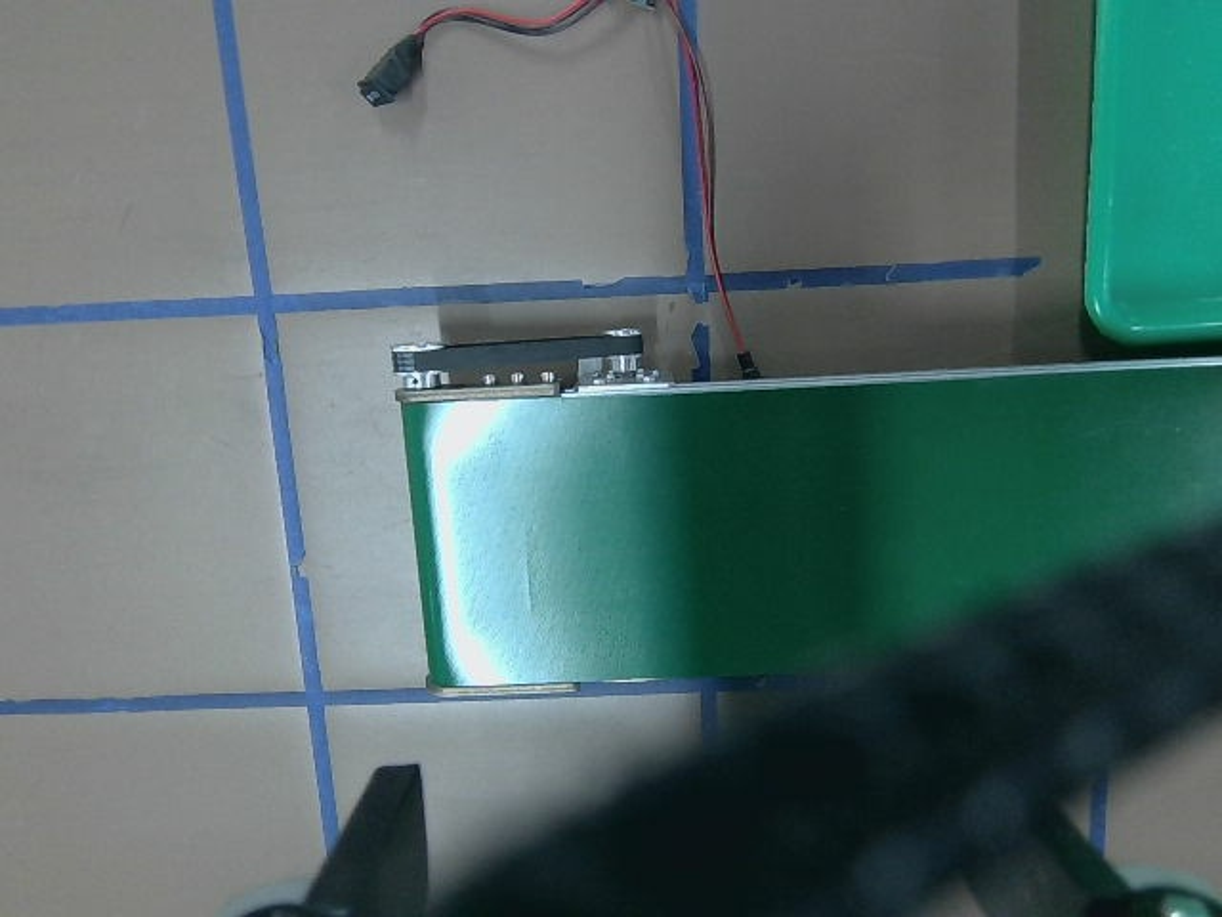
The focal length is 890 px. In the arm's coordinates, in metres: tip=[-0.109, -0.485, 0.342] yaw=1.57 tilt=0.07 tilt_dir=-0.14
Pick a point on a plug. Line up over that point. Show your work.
Plug: pixel (392, 75)
Spot straight below the gripper: (650, 477)
Error right in the image ≈ -0.126 m
Error up in the image ≈ 0.200 m
Image right, in the arm's axes = (cos(yaw), sin(yaw)) = (cos(1.57), sin(1.57)) = (0.001, 1.000)
Image up, in the arm's axes = (-sin(yaw), cos(yaw)) = (-1.000, 0.001)
Move = error right × image right + error up × image up = -0.126 × (0.001, 1.000) + 0.200 × (-1.000, 0.001) = (-0.200, -0.126) m
New position = tip + move = (-0.109, -0.485) + (-0.200, -0.126) = (-0.309, -0.611) m
Distance to move = √((-0.200)² + (-0.126)²) = 0.236 m
Already lined up (within 0.02 m)? 0.236 ≥ 0.02, so no
